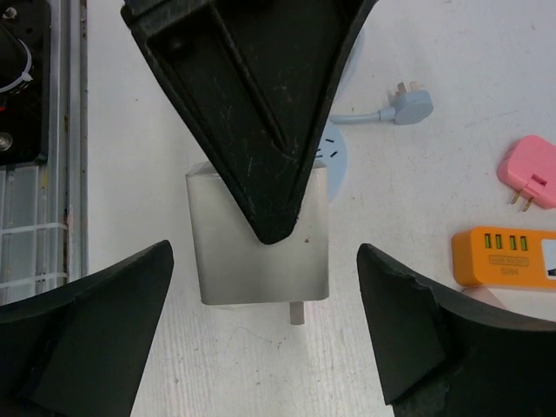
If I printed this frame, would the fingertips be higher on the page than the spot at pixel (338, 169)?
no
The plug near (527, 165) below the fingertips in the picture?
no
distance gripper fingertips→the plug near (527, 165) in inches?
12.0 in
